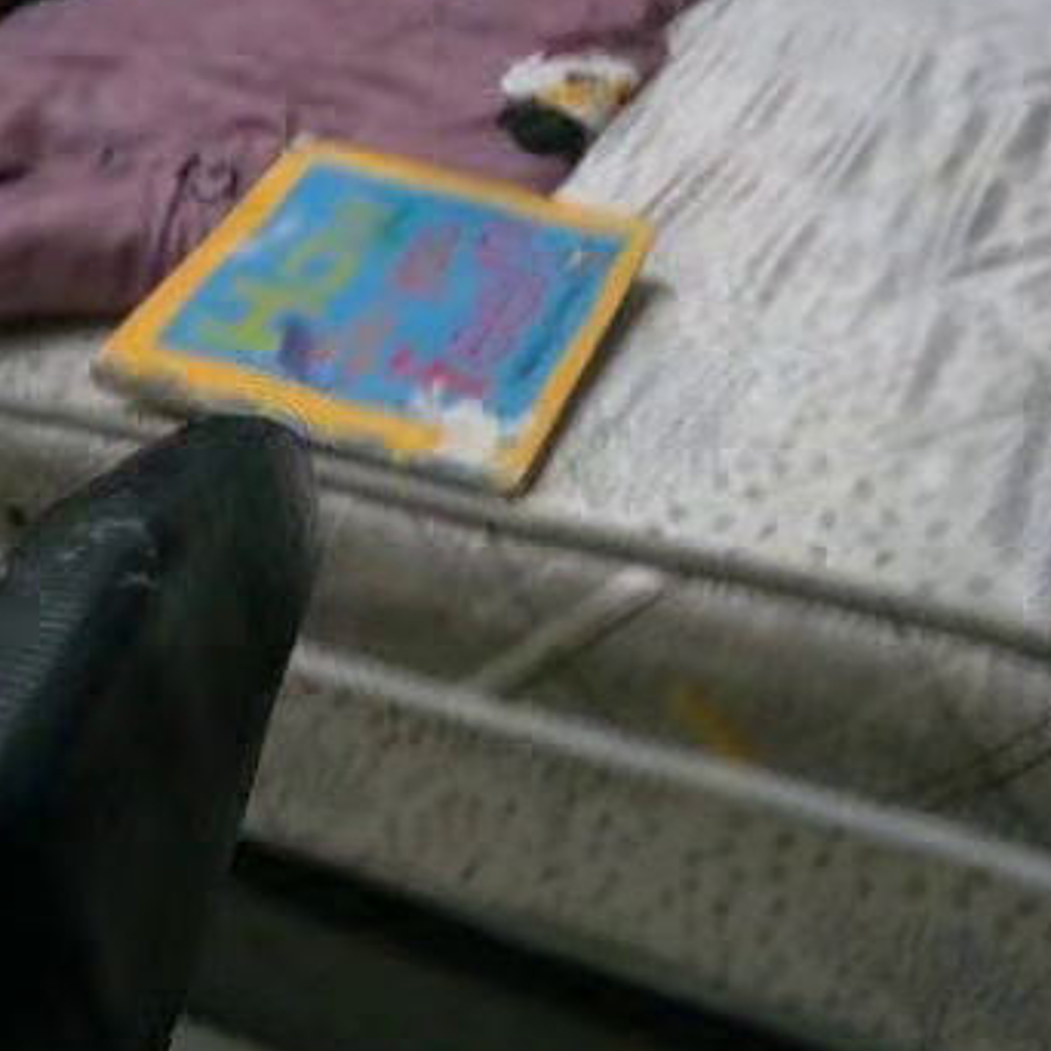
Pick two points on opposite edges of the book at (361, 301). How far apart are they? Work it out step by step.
Real size ≈ 18.3 cm
Edges: (188, 258), (591, 359)
Size in the image = √((591 − 188)² + (359 − 258)²) = 415 px
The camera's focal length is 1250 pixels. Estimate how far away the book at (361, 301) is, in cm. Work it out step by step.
Distance = focal length × real size ÷ size in the image = 1250 × 18.3 ÷ 415 = 55.1 cm
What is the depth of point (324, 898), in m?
0.570
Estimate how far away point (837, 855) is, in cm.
42.6
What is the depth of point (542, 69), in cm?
75.6
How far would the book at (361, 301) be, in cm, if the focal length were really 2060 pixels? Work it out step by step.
Distance = focal length × real size ÷ size in the image = 2060 × 18.3 ÷ 415 = 90.8 cm
